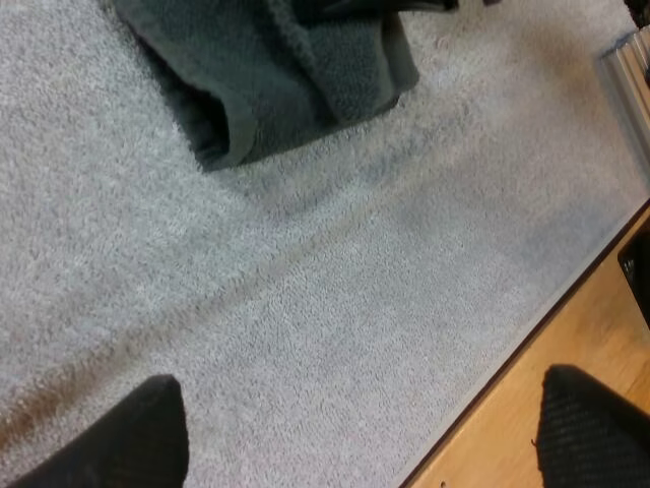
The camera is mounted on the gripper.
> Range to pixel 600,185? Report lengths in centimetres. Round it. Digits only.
49
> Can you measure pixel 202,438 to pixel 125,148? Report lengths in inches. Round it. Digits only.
5
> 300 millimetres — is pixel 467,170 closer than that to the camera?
No
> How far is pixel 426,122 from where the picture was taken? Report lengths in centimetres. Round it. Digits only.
39
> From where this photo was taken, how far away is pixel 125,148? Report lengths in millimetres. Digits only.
278
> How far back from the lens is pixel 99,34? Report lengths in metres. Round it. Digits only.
0.28
